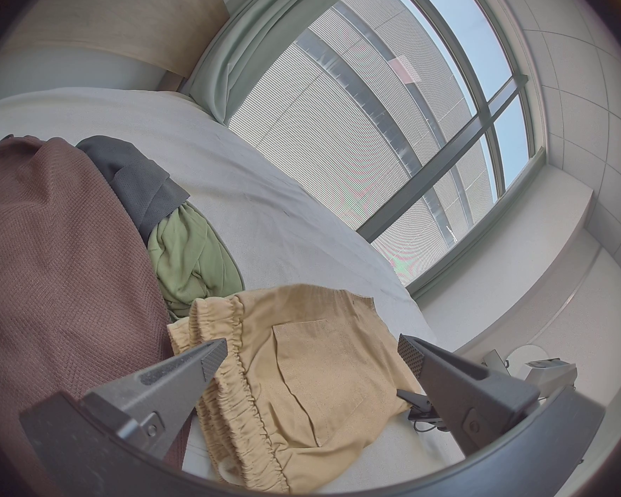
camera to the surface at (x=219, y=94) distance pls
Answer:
About 64.1 cm.
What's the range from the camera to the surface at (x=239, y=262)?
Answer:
About 23.9 cm.
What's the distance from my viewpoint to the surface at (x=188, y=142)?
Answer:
About 34.8 cm.
